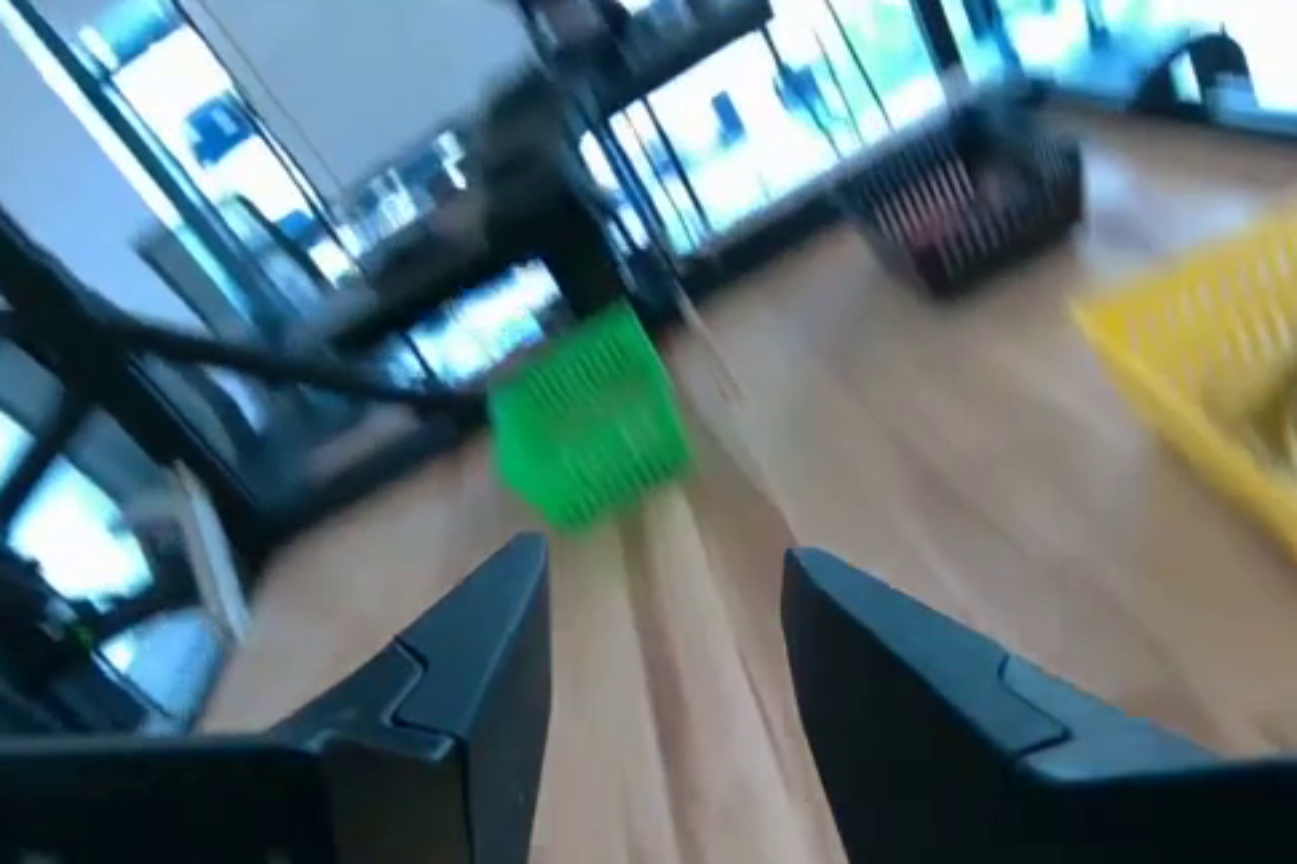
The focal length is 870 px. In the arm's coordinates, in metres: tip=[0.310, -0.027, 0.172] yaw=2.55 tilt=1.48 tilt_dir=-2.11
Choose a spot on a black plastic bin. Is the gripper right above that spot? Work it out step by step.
Black plastic bin: pixel (950, 236)
Where the gripper would land: below the image
Offset right in the image ~ 0.128 m
Offset up in the image ~ 0.381 m
Image right, in the arm's axes = (cos(yaw), sin(yaw)) = (cos(2.55), sin(2.55)) = (-0.830, 0.558)
Image up, in the arm's axes = (-sin(yaw), cos(yaw)) = (-0.558, -0.830)
Move = offset right * image right + offset up * image up = 0.128 * (-0.830, 0.558) + 0.381 * (-0.558, -0.830) = (-0.319, -0.245) m
Goal = tip + move = (0.310, -0.027) + (-0.319, -0.245) = (-0.009, -0.272) m
Distance to move = sqrt((-0.319)**2 + (-0.245)**2) = 0.402 m
Lined up (within 0.02 m)? 0.402 >= 0.02, so no
